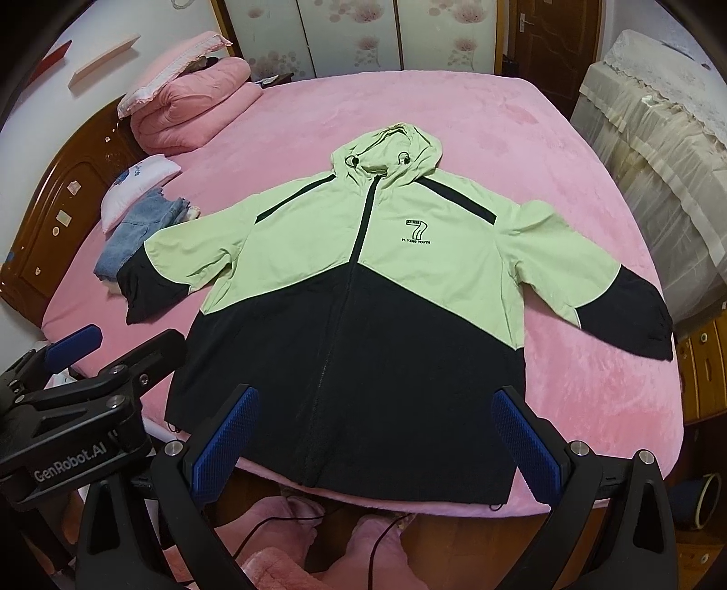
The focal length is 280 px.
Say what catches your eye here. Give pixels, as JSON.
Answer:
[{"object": "large hooded jacket", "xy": [354, 244]}]

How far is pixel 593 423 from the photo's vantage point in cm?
30.5
